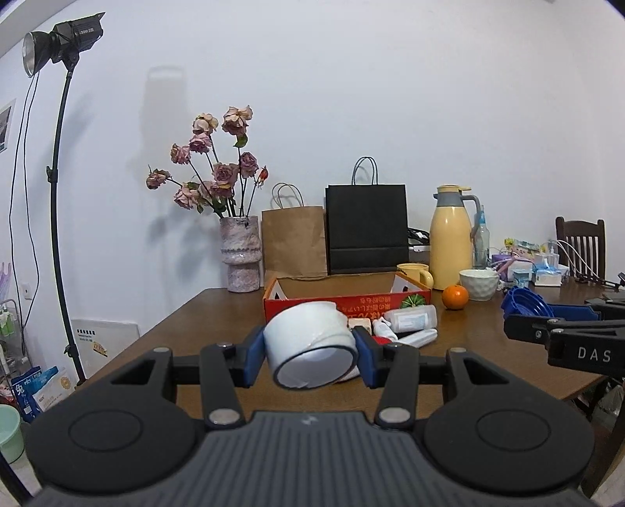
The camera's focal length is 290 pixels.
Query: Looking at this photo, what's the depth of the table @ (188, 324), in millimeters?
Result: 611
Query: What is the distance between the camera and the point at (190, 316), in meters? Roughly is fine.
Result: 0.67
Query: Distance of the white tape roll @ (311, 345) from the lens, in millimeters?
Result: 120
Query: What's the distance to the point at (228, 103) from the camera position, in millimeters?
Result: 942
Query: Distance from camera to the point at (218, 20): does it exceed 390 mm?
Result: Yes.
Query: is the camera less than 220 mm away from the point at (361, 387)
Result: No.
